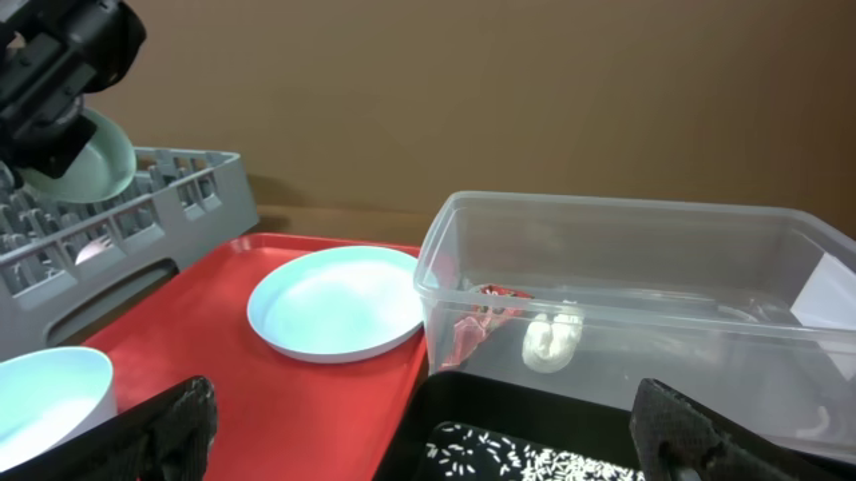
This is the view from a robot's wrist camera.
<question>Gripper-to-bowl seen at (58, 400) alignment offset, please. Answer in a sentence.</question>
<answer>To center the bowl seen at (58, 400) on the tool axis, the gripper moves 10.5 inches to the left and 6.5 inches down.</answer>
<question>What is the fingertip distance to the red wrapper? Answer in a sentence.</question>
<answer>The separation between the fingertips and the red wrapper measures 7.6 inches.</answer>
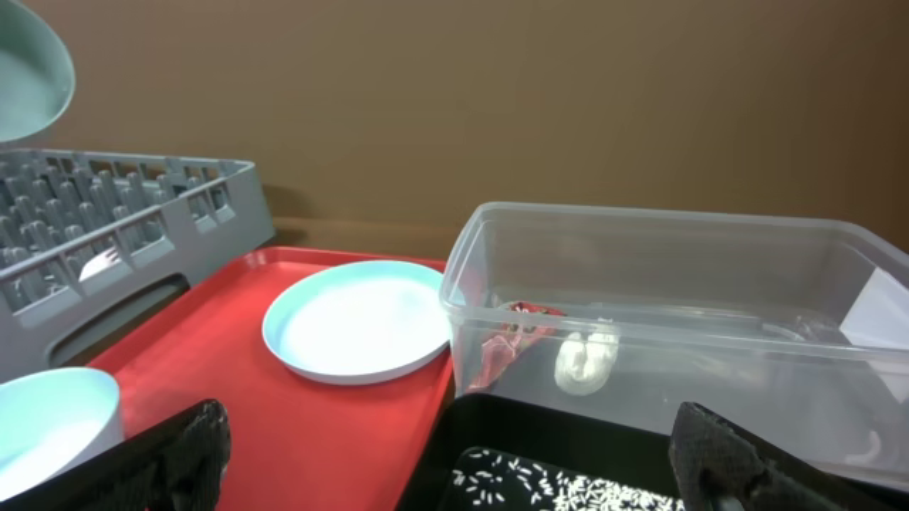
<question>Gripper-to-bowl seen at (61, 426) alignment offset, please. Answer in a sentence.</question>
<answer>To center the bowl seen at (61, 426) on the tool axis, the gripper moves 10.5 inches to the left and 6.6 inches down.</answer>
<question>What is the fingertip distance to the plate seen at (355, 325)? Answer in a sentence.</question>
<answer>The separation between the fingertips and the plate seen at (355, 325) measures 14.0 inches.</answer>
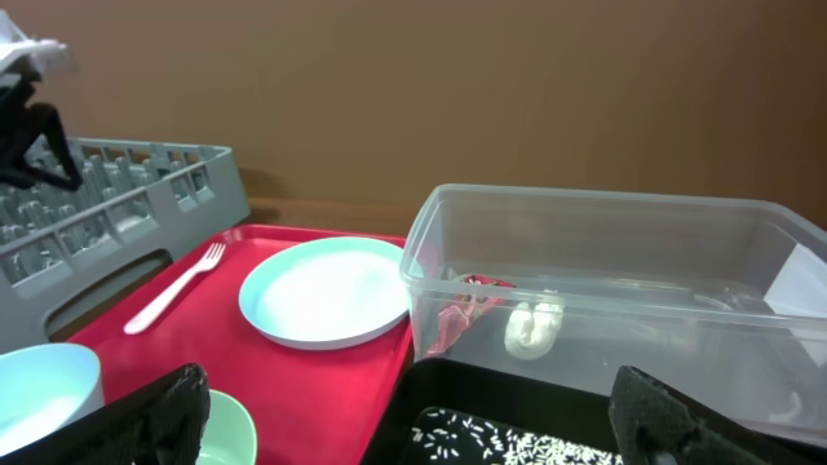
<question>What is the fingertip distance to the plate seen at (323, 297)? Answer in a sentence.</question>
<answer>The separation between the fingertips and the plate seen at (323, 297) measures 13.9 inches.</answer>
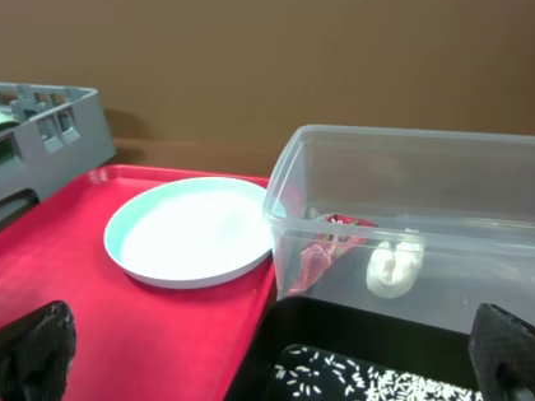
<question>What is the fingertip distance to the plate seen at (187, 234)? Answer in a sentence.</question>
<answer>The separation between the fingertips and the plate seen at (187, 234) measures 14.1 inches.</answer>
